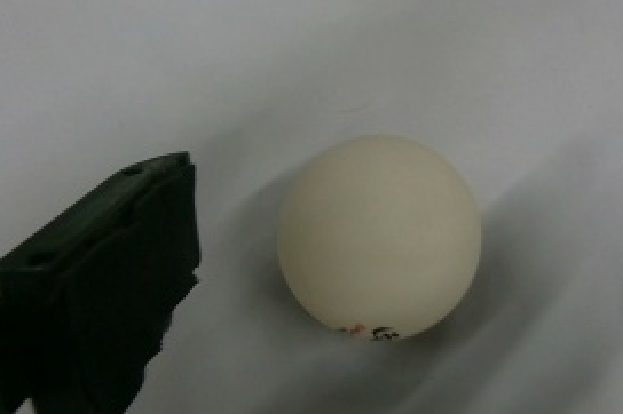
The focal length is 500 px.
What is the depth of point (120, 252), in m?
0.069
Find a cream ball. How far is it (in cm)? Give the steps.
Pixel: (381, 234)
Edges: (380, 136), (380, 339)
Span in pixels = 339 - 136 = 203 px
Real span: about 3.6 cm
Distance = focal length * real span / span in pixels = 500 * 3.6 / 203 = 8.9 cm
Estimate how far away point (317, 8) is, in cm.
14.2
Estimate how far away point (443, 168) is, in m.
0.093
